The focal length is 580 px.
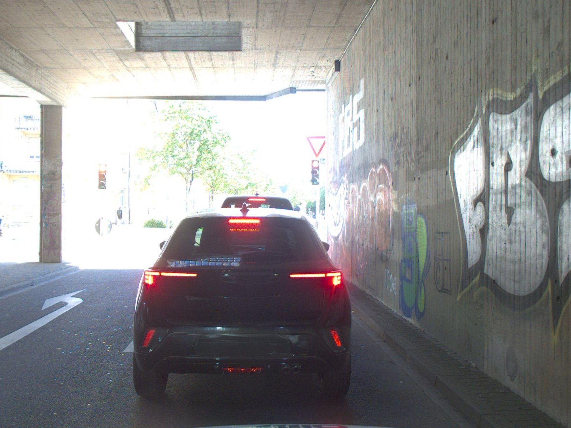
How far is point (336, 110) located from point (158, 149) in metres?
44.4

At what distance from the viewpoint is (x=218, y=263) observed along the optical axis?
440 cm

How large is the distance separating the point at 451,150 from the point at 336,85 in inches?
332

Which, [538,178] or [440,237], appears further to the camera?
[440,237]

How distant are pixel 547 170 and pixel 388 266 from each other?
16.3 ft

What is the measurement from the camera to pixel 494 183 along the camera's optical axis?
17.1 feet

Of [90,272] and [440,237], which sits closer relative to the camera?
[440,237]

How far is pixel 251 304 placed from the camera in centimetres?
428

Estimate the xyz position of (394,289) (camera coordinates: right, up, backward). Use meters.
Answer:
(1.64, -1.09, -8.77)

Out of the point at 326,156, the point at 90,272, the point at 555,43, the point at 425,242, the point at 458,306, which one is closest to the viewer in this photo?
the point at 555,43

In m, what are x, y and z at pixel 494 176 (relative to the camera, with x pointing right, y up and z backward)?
(1.88, 0.32, -5.22)

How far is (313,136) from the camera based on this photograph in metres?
19.7

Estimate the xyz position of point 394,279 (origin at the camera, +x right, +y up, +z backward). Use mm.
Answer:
(1645, -939, -8730)

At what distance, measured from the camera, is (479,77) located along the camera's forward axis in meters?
5.59

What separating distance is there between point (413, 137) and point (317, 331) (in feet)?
13.2

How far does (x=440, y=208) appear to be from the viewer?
6.70 m

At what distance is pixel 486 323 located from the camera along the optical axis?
213 inches

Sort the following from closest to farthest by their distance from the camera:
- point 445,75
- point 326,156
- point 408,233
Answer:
point 445,75, point 408,233, point 326,156

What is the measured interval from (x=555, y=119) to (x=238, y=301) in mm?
2646

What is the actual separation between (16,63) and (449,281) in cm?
1015

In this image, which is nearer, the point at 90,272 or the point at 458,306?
the point at 458,306

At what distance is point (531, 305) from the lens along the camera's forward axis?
4540 millimetres

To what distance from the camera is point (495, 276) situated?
5.21 meters
